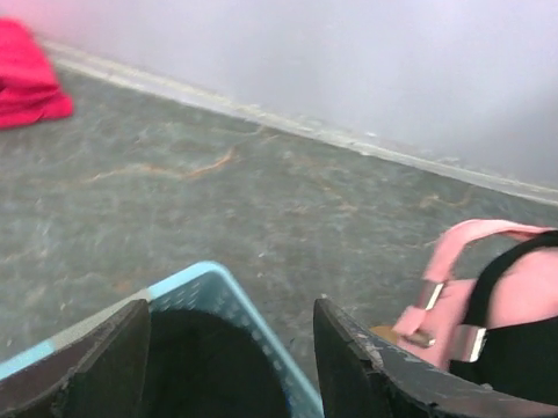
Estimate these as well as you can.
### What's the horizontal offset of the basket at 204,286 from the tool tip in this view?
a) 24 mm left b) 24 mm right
a

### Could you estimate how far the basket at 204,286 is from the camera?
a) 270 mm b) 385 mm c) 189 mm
b

